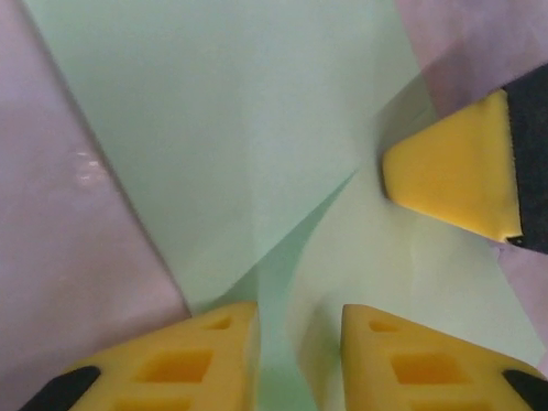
**Question:** Under 9 cm from my fingertips to the paper at pixel (225, 36)? (Y/N)
**Answer:** Y.

